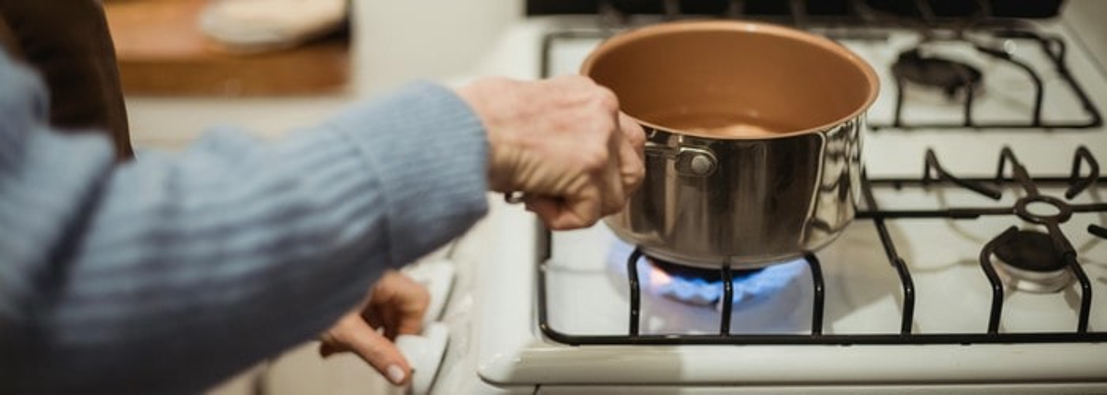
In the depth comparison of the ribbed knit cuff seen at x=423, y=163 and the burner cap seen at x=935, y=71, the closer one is the ribbed knit cuff.
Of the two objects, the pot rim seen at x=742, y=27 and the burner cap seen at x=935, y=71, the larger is the pot rim.
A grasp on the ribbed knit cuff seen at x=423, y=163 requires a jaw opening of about 3 inches.
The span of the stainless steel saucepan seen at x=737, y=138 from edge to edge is 7 inches.
